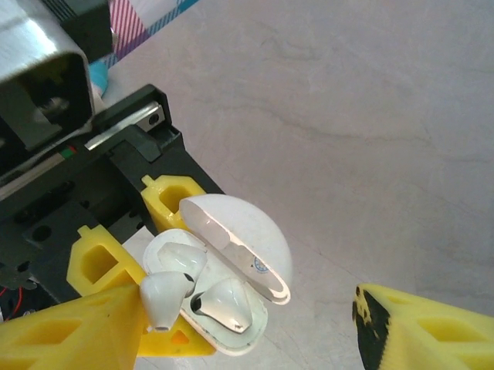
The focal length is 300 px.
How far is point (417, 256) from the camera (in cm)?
29.4
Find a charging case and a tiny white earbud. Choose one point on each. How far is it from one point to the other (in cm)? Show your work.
Charging case: pixel (244, 244), depth ≈ 9.1 cm
Tiny white earbud: pixel (165, 289), depth ≈ 8.6 cm
Difference in the image plane ≈ 2.5 cm
Depth difference = 9.1 − 8.6 = 0.5 cm
Total distance = √(difference in the image plane² + depth difference²) = √(2.5² + 0.5²) = 2.5 cm
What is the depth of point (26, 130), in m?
0.078
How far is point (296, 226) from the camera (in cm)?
34.2
